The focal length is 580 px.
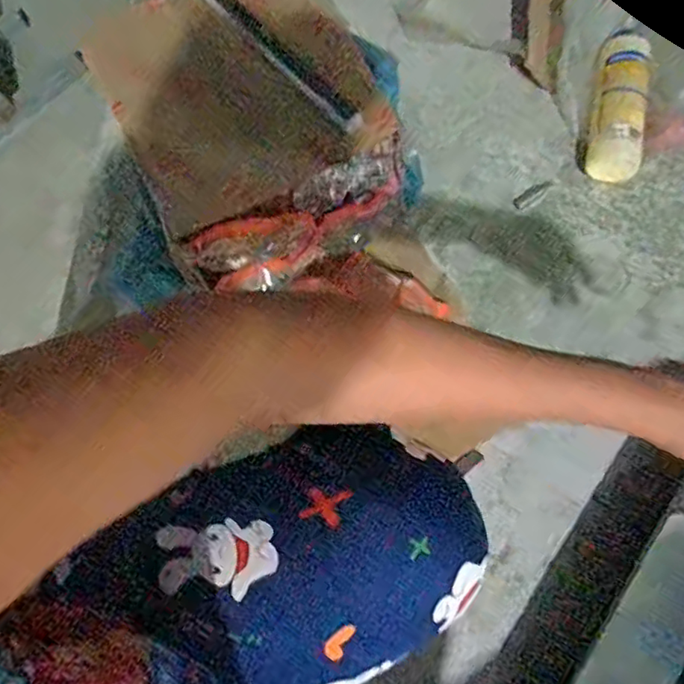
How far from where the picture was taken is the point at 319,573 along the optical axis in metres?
0.306

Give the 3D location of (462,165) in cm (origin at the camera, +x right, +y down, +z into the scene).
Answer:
(15.4, -22.6, 74.7)

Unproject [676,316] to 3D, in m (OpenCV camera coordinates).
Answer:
(0.380, -0.028, 0.662)

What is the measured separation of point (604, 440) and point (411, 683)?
1.060 ft

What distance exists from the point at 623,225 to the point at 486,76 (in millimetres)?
270

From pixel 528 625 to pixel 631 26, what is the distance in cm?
69.0

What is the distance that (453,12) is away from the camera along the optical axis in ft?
2.635

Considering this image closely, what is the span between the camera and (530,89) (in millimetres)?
764

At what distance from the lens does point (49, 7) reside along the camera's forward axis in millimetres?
1084

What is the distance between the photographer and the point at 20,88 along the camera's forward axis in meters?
1.016

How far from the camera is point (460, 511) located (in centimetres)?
32.0

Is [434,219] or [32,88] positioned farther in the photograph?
[32,88]

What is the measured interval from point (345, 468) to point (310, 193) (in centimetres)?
39.2

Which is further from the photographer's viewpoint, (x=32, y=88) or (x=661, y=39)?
(x=32, y=88)

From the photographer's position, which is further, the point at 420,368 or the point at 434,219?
the point at 434,219

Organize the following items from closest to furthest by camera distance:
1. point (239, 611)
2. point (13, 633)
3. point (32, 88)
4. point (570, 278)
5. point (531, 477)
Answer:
point (13, 633)
point (239, 611)
point (531, 477)
point (570, 278)
point (32, 88)

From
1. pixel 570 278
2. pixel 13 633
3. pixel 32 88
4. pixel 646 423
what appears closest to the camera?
pixel 13 633

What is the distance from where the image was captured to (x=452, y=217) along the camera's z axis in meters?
0.733

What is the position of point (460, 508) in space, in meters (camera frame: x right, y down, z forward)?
(0.065, 0.091, 0.320)

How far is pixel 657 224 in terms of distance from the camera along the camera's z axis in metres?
0.692

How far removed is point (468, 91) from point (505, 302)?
0.296 metres

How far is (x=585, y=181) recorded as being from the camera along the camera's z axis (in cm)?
72.2

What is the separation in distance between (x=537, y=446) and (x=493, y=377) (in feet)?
1.146
